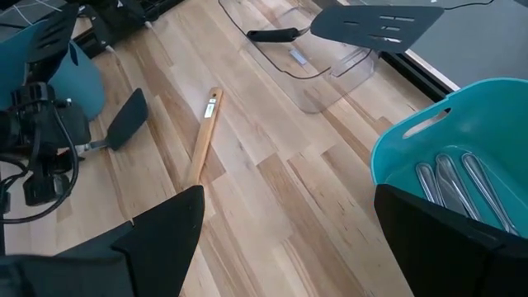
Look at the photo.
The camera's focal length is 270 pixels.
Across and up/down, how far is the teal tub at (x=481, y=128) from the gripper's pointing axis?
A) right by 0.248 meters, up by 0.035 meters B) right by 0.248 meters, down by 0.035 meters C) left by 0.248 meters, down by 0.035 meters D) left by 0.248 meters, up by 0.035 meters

B

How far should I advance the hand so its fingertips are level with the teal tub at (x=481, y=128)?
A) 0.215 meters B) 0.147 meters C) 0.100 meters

A

